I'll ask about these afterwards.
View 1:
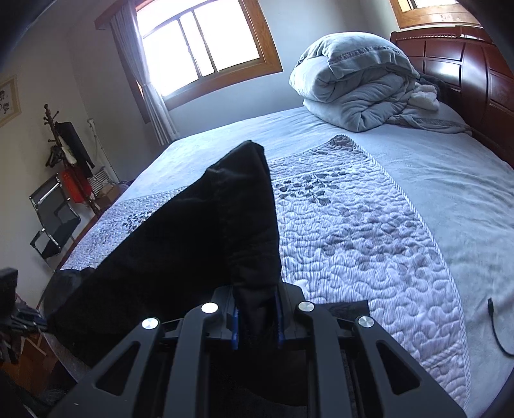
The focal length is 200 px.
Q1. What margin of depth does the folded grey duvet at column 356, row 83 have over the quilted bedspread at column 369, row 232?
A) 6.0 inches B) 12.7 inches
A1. B

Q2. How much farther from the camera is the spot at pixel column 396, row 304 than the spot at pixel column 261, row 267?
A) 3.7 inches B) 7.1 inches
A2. A

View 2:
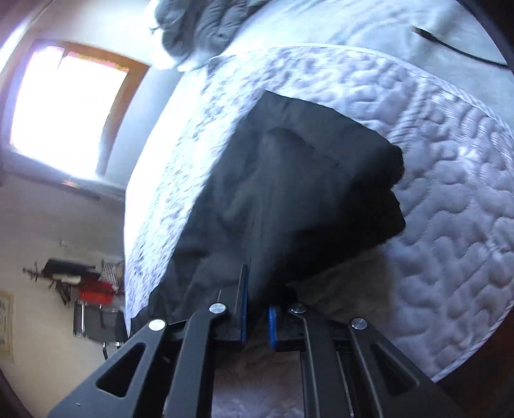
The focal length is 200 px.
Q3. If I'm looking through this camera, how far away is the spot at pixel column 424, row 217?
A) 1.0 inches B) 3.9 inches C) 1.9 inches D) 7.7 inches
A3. B

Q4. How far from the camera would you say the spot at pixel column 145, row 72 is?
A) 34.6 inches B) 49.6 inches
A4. B

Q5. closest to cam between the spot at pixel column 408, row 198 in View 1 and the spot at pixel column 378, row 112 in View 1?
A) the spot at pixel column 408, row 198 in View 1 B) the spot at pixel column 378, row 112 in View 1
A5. A

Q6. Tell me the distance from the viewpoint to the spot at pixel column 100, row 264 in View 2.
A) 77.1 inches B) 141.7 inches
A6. A

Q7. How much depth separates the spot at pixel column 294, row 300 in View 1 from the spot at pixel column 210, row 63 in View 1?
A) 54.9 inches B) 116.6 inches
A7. A

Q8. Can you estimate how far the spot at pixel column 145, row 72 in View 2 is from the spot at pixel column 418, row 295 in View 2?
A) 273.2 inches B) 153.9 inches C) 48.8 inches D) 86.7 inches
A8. D

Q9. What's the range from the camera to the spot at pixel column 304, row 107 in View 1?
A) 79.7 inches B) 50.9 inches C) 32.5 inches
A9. B

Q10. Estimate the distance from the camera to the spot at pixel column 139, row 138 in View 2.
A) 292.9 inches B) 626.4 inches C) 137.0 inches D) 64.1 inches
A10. D

